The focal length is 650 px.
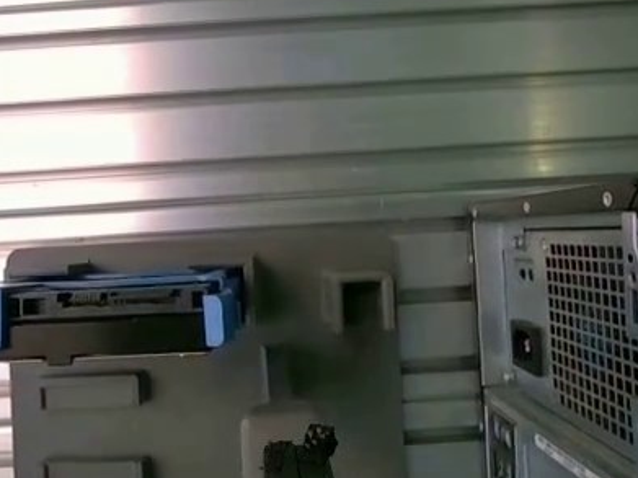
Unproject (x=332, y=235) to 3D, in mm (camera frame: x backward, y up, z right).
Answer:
(-366, 2, 7)

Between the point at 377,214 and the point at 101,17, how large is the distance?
7.66 inches

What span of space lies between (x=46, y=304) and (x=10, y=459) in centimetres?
19.7

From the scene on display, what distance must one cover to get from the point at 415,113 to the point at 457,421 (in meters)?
0.176

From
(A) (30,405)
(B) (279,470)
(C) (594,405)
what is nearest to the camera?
(B) (279,470)

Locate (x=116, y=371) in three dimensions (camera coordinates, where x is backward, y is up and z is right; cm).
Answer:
(-34.9, -7.3, -11.1)

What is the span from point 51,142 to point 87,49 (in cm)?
5.7

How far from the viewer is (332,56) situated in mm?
369

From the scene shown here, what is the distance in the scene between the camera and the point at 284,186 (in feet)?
1.206

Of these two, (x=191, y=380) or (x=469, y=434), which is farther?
(x=469, y=434)

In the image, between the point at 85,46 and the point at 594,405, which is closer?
the point at 594,405

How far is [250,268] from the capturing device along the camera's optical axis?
12.65 inches

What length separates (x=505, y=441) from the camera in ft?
1.116

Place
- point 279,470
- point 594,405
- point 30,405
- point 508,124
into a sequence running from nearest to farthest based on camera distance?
point 279,470 < point 594,405 < point 30,405 < point 508,124

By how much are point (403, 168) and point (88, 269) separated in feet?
0.610

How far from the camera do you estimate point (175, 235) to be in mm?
362

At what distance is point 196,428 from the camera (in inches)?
13.95

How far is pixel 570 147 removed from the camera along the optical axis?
0.382 m

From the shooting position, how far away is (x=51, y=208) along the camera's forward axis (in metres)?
0.356

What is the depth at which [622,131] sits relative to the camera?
385 mm

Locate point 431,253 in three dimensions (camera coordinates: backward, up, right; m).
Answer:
(-0.375, -0.008, 0.063)

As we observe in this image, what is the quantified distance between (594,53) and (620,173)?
71mm

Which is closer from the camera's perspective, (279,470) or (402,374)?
(279,470)
